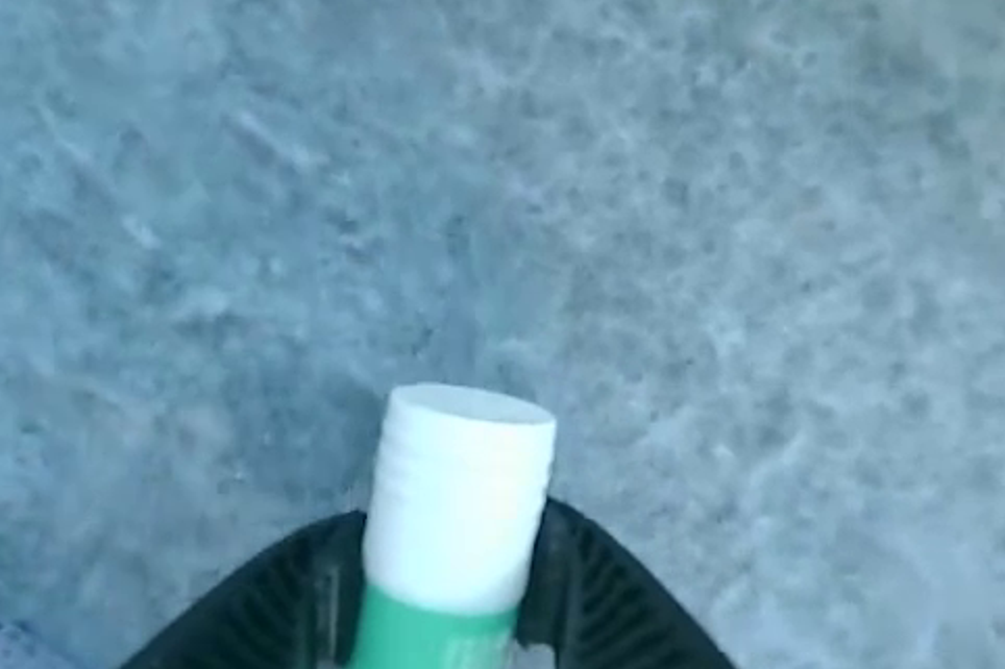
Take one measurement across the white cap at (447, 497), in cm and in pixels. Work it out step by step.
True span ≈ 2.0 cm
Edges: (375, 484), (537, 514)
Apparent span = √((537 - 375)² + (514 - 484)²) = 165 px
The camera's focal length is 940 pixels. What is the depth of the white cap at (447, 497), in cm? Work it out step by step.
Distance from the camera = focal length × true span / apparent span = 940 × 2.0 / 165 = 11.4 cm
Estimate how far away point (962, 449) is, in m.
0.13
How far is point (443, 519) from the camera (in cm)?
11.0
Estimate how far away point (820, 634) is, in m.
0.14
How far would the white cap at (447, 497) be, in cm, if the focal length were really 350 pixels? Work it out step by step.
Distance from the camera = focal length × true span / apparent span = 350 × 2.0 / 165 = 4.2 cm
